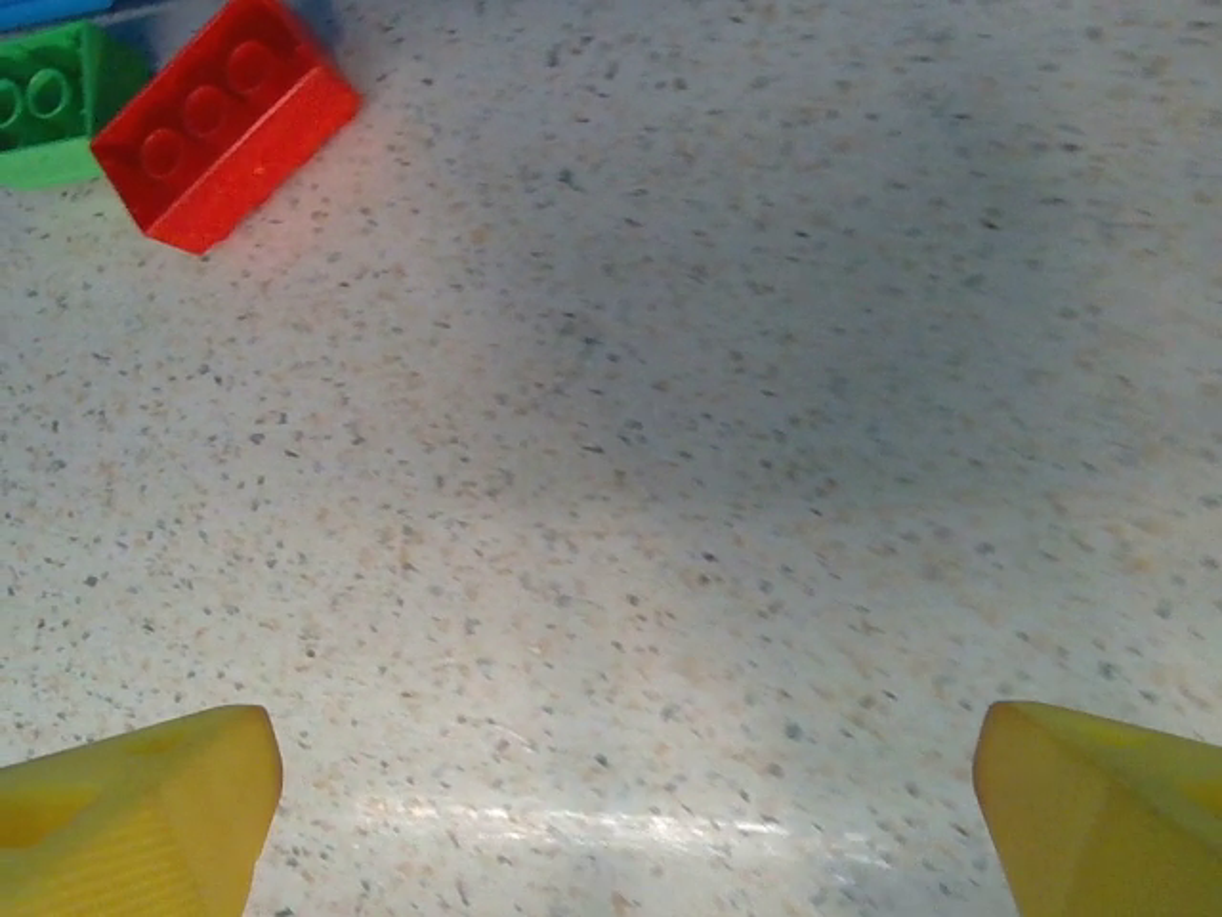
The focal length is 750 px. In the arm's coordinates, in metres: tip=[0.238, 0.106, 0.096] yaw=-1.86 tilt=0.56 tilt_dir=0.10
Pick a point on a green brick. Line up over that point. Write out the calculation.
Green brick: at (69, 77)
Where the gripper would land: (708, 632)
Error right in the image ≈ -0.166 m
Error up in the image ≈ 0.147 m
Image right, in the arm's axes = (cos(yaw), sin(yaw)) = (cos(-1.86), sin(-1.86)) = (-0.285, -0.958)
Image up, in the arm's axes = (-sin(yaw), cos(yaw)) = (0.958, -0.285)
Move = error right * image right + error up * image up = -0.166 * (-0.285, -0.958) + 0.147 * (0.958, -0.285) = (0.188, 0.117) m
New position = tip + move = (0.238, 0.106) + (0.188, 0.117) = (0.426, 0.223) m
Length of the move = sqrt(0.188^2 + 0.117^2) = 0.221 m
Lined up to begin with (within 0.02 m)? 0.221 >= 0.02, so no
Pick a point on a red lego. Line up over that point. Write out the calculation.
Red lego: at (252, 96)
Where the gripper would land: (708, 632)
Error right in the image ≈ -0.107 m
Error up in the image ≈ 0.131 m
Image right, in the arm's axes = (cos(yaw), sin(yaw)) = (cos(-1.86), sin(-1.86)) = (-0.285, -0.958)
Image up, in the arm's axes = (-sin(yaw), cos(yaw)) = (0.958, -0.285)
Move = error right * image right + error up * image up = -0.107 * (-0.285, -0.958) + 0.131 * (0.958, -0.285) = (0.156, 0.065) m
New position = tip + move = (0.238, 0.106) + (0.156, 0.065) = (0.394, 0.171) m
Length of the move = sqrt(0.156^2 + 0.065^2) = 0.169 m
Lined up to begin with (within 0.02 m)? 0.169 >= 0.02, so no
